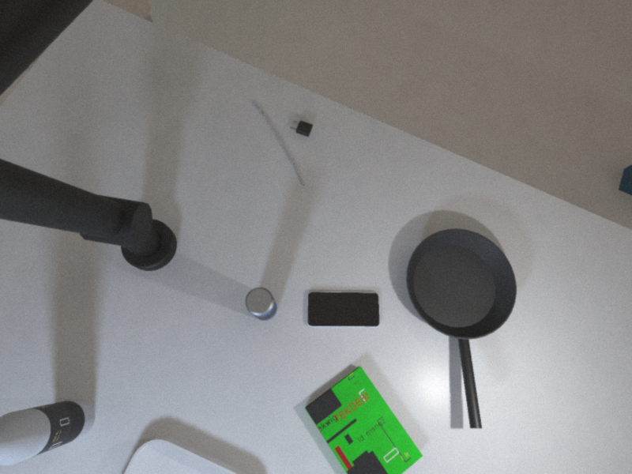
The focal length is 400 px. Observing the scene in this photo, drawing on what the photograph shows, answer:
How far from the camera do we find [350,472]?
0.778 metres

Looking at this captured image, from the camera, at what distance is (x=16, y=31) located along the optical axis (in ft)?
1.302

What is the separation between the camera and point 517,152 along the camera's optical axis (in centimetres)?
171.0

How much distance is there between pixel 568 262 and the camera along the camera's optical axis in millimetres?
934

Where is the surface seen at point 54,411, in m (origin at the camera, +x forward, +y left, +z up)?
(0.693, 0.449, -0.301)

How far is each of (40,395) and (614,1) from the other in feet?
8.978

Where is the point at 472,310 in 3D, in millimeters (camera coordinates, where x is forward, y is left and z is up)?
(889, -347, -163)

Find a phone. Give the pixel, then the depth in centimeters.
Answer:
[343, 309], 87.5 centimeters

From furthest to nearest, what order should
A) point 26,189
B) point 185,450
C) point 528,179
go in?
point 528,179 > point 185,450 > point 26,189

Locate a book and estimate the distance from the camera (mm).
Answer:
(363, 427), 800 mm

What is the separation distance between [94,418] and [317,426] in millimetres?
444

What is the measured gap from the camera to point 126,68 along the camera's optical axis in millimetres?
1029

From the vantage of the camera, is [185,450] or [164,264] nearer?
[185,450]

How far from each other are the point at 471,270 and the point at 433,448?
0.383 m

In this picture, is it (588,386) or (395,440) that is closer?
(395,440)

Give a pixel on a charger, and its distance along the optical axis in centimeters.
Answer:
(302, 128), 98.2 centimeters

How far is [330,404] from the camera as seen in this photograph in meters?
0.810

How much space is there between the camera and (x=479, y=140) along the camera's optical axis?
67.64 inches

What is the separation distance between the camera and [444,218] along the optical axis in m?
0.951

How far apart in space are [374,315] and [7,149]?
0.941m

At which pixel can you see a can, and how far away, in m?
[261,303], 0.747 m
